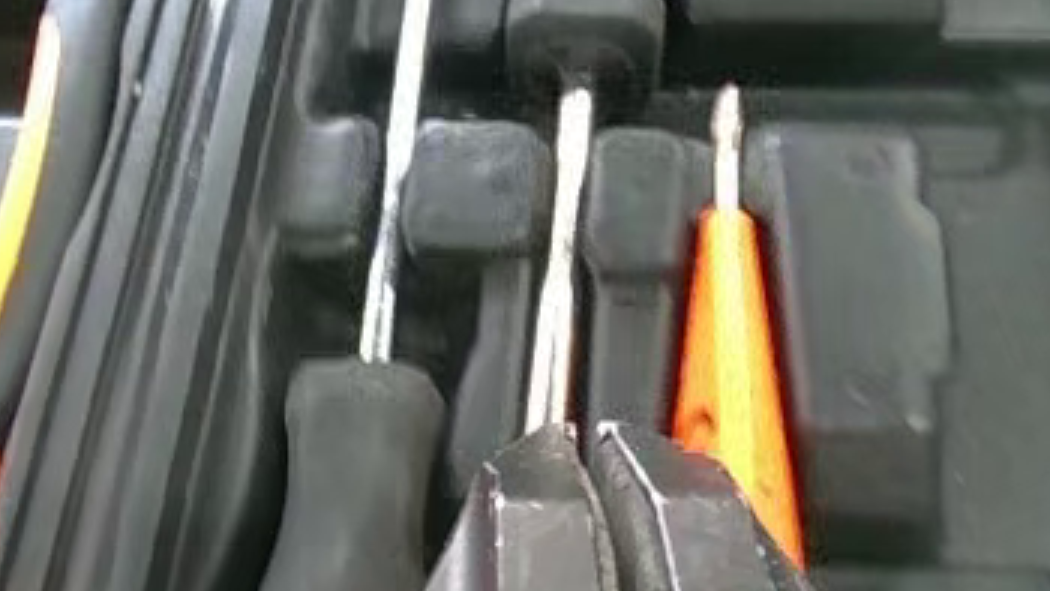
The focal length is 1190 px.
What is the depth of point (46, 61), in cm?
15.9
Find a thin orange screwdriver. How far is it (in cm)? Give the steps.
Position in the image: (733, 361)
Opposite edges: (682, 339), (774, 327)
Span in the image = √((774 − 682)² + (339 − 327)²) = 93 px
Actual span ≈ 1.1 cm
Distance = focal length × actual span / span in the image = 1190 × 1.1 / 93 = 14.1 cm
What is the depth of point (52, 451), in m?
0.133
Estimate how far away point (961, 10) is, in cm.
16.2
